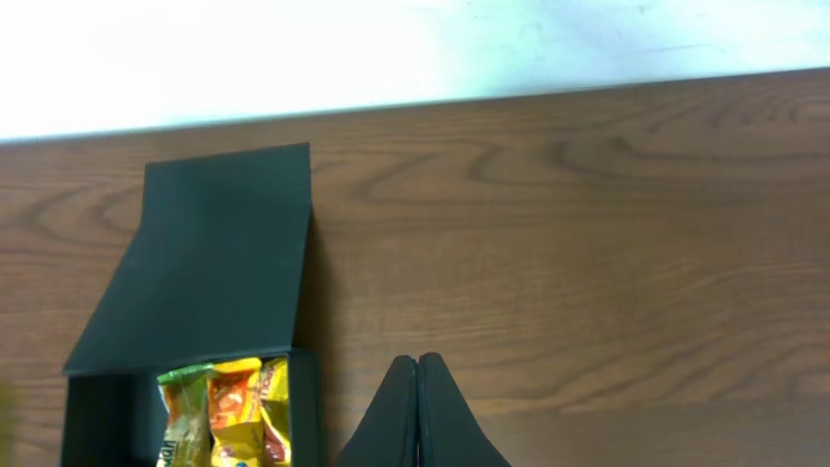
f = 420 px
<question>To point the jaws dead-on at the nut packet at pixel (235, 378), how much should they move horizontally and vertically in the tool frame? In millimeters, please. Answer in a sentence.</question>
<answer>Aligning the claw with the nut packet at pixel (235, 378) in the gripper frame takes 166 mm left and 216 mm down.</answer>
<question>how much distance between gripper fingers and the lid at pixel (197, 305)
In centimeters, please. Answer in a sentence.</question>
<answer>Measured from the fingertips, the lid at pixel (197, 305) is 36.1 cm away.</answer>
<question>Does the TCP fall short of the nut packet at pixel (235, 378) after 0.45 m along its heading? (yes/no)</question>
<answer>No</answer>
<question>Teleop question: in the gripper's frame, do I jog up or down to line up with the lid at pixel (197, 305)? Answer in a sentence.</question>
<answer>To aim directly at the lid at pixel (197, 305), the end effector must shift, in its own frame, down.</answer>
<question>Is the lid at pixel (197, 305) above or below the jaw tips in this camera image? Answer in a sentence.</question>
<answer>The lid at pixel (197, 305) appears above the jaw tips in the camera image.</answer>
